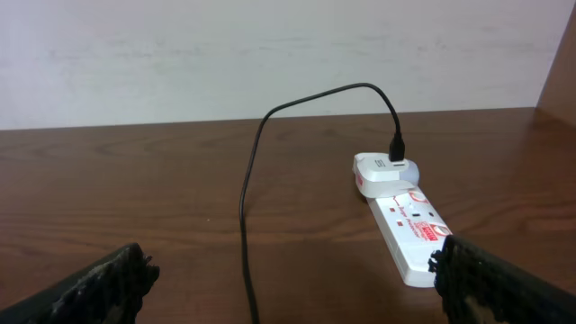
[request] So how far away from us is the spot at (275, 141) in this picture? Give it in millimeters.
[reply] Estimated at 527 mm.
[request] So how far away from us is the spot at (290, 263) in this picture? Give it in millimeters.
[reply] Estimated at 298 mm.
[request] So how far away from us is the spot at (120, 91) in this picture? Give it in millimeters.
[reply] Estimated at 580 mm.
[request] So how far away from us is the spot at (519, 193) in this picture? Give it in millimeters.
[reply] Estimated at 380 mm.
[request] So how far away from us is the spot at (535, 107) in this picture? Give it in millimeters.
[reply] Estimated at 630 mm.
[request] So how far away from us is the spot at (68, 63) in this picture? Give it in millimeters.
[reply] Estimated at 550 mm.
